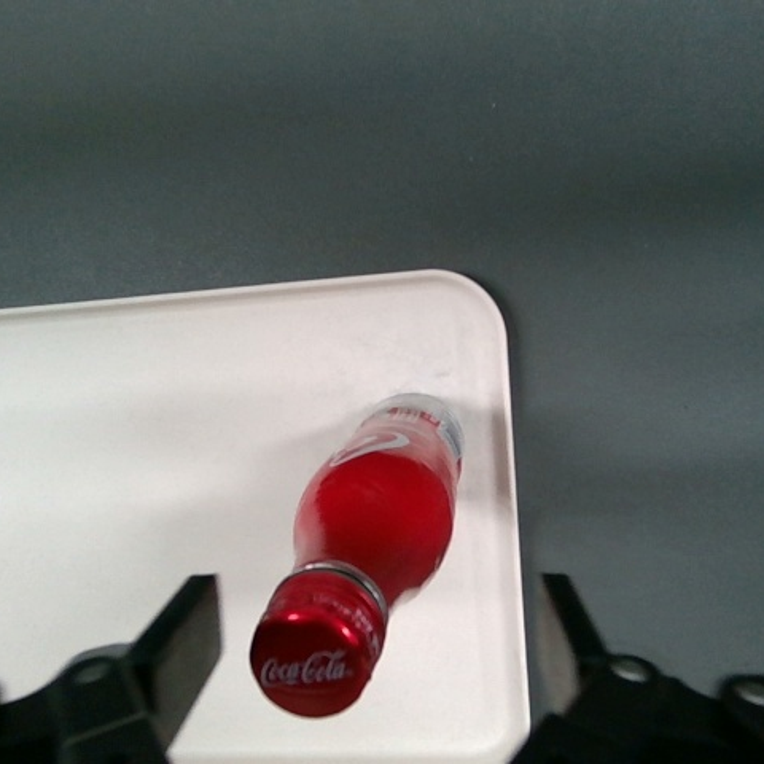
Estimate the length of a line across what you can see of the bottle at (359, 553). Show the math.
Real span ≈ 4.2 cm
Opposite edges: (294, 527), (426, 580)
Apparent span = √((426 - 294)² + (580 - 527)²) = 142 px
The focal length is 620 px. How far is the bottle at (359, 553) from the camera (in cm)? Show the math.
Distance from the camera = focal length · real span / apparent span = 620 · 4.2 / 142 = 18.3 cm
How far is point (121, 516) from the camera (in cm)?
32.7
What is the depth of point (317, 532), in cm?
17.2
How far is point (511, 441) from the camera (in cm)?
30.2
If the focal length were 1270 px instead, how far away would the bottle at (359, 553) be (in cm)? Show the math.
Distance from the camera = focal length · real span / apparent span = 1270 · 4.2 / 142 = 37.6 cm
